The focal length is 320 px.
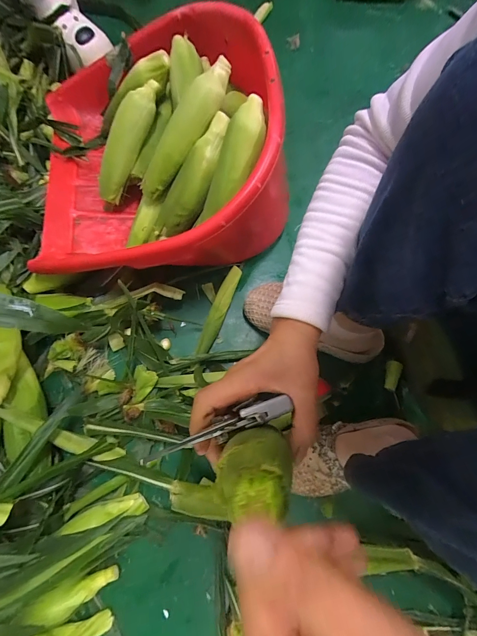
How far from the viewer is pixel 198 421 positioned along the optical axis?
244 millimetres

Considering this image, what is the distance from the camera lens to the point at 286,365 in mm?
262

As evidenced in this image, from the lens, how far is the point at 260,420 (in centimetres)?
23.3

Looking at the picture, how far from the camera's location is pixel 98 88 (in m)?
0.692

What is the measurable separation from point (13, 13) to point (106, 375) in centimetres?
92.3

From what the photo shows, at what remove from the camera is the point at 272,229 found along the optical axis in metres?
0.577

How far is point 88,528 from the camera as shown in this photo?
0.449 metres

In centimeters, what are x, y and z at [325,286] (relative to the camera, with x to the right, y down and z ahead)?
(7.9, -2.9, 28.9)

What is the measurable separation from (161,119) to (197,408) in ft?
1.771

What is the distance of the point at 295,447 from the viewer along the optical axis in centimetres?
24.3

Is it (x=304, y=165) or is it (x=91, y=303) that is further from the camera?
(x=304, y=165)

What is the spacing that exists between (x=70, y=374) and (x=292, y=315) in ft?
1.379

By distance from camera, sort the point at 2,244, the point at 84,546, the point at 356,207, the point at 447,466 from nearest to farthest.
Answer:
the point at 447,466 → the point at 356,207 → the point at 84,546 → the point at 2,244

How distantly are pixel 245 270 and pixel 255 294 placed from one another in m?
0.064

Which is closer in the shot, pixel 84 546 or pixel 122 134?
pixel 84 546

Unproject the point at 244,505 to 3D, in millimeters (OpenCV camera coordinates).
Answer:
(3, 89, 150)

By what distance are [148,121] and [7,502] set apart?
59.6 cm

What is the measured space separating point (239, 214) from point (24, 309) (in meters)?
0.274

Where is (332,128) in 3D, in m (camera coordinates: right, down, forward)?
(0.248, -0.500, 0.838)

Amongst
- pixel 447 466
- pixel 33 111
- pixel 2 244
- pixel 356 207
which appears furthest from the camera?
pixel 33 111

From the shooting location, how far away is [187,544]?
478 mm

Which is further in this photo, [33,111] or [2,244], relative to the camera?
[33,111]

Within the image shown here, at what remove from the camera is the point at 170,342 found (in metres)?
0.565
